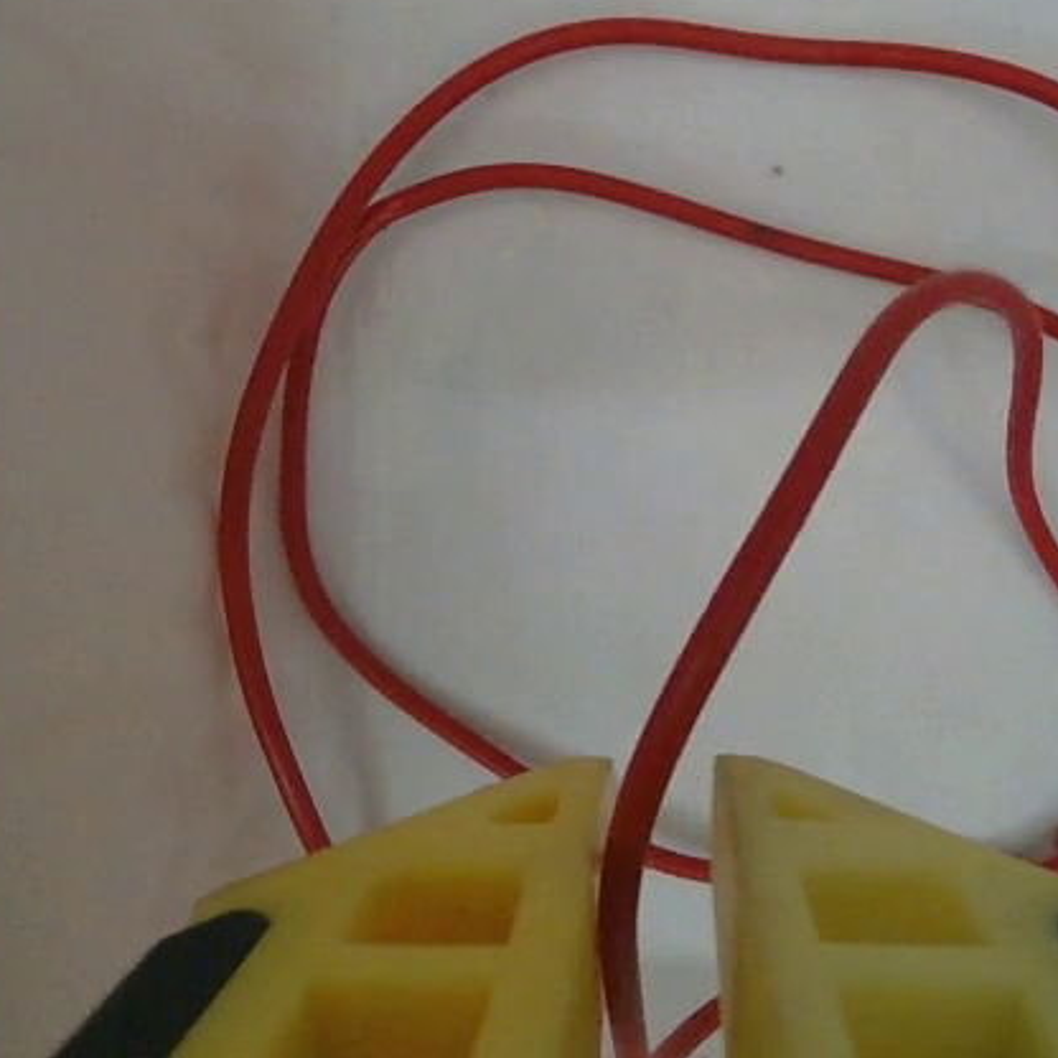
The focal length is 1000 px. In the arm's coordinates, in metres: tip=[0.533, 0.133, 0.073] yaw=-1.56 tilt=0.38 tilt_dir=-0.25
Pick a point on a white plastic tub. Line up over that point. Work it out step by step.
White plastic tub: at (143, 44)
Spot straight below the gripper: (628, 655)
Error right in the picture ≈ -0.048 m
Error up in the picture ≈ 0.072 m
Picture right, in the arm's axes = (cos(yaw), sin(yaw)) = (cos(-1.56), sin(-1.56)) = (0.011, -1.000)
Picture up, in the arm's axes = (-sin(yaw), cos(yaw)) = (1.000, 0.011)
Move = error right × picture right + error up × picture up = -0.048 × (0.011, -1.000) + 0.072 × (1.000, 0.011) = (0.071, 0.049) m
Target = tip + move = (0.533, 0.133) + (0.071, 0.049) = (0.604, 0.182) m
Distance to move = √(0.071² + 0.049²) = 0.086 m
Lined up to begin with (within 0.02 m)? 0.086 ≥ 0.02, so no
